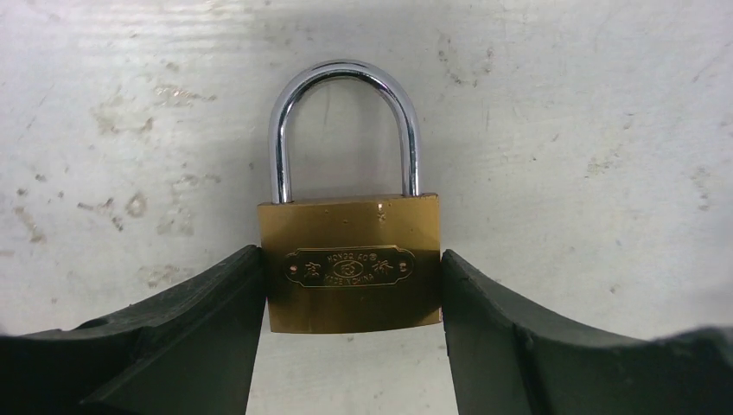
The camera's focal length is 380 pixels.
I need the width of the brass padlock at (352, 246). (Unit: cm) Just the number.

6.0

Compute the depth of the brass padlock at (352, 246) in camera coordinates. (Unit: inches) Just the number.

5.2

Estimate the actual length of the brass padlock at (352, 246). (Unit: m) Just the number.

0.097

